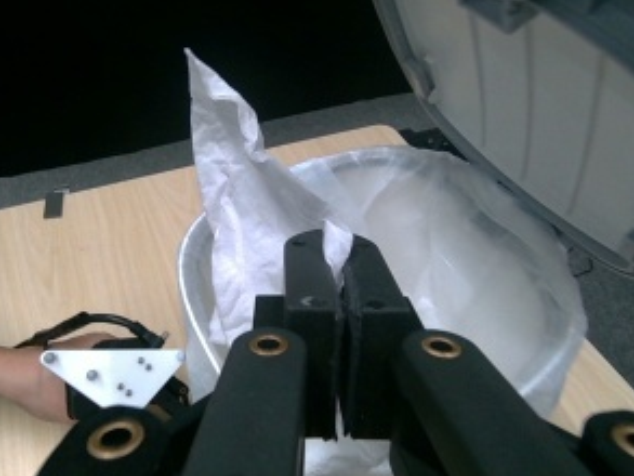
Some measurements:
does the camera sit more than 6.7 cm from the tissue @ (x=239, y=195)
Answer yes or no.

Yes.

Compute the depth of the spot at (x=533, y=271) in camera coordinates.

About 28.6 cm.

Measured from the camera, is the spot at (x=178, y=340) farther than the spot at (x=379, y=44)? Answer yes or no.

No.

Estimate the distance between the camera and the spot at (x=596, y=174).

About 21.8 cm.

